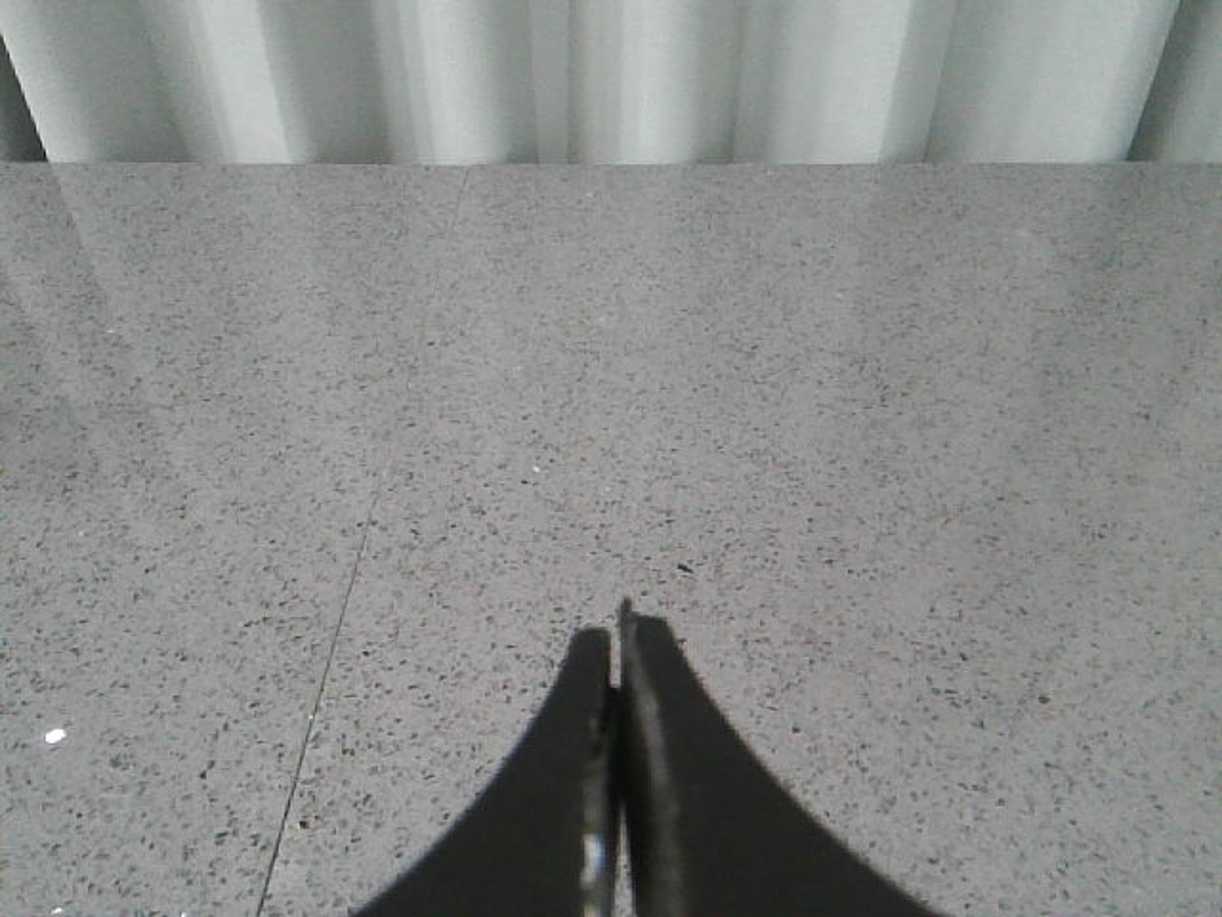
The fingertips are 16.5 cm off the floor.
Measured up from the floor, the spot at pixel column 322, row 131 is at 1.6 cm.
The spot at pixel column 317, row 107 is 3.2 cm above the floor.
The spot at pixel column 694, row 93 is 4.4 cm above the floor.
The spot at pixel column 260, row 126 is 2.3 cm above the floor.
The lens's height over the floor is 26.4 cm.
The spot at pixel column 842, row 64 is 6.1 cm above the floor.
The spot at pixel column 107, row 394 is 0.0 cm above the floor.
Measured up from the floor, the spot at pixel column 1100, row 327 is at 0.0 cm.
